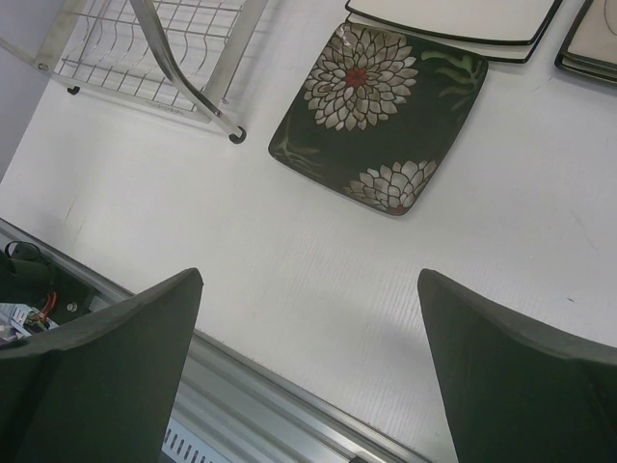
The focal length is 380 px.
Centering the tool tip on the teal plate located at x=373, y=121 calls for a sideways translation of 74 mm right.
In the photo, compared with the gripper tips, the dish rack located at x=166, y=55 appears higher.
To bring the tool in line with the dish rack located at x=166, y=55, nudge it left.
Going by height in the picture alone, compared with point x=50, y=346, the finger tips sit higher.
